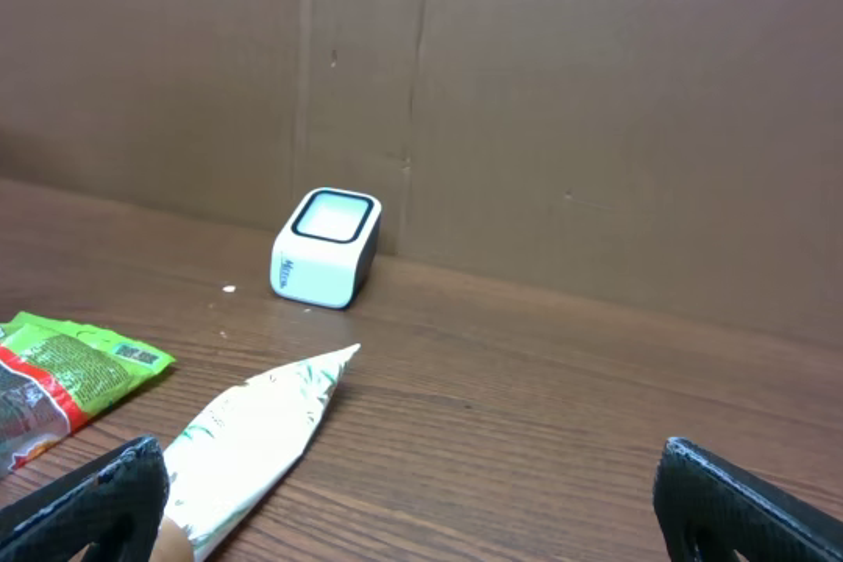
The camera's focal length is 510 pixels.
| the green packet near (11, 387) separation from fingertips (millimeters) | 336 |
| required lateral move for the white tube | left |
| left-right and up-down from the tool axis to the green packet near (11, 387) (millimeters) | 251 to the left; 123 down |
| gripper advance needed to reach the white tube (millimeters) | 156 |
